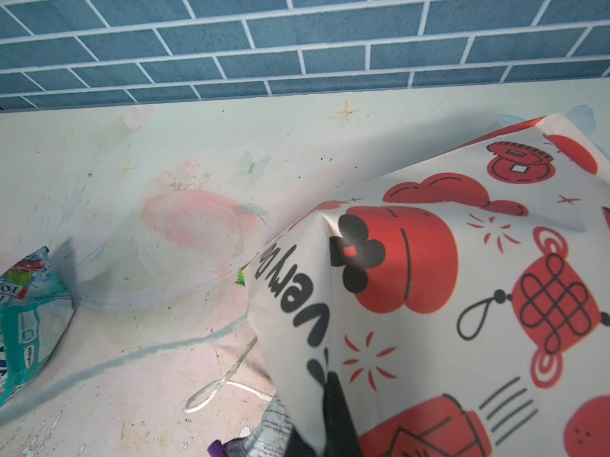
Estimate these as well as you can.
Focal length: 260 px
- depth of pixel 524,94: 322 millimeters
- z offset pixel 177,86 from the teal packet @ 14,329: 186 millimeters
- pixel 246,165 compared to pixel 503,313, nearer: pixel 503,313
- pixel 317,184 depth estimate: 328 millimeters
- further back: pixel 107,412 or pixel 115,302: pixel 115,302
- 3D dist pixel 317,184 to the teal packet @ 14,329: 327 millimeters
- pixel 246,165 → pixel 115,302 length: 221 millimeters
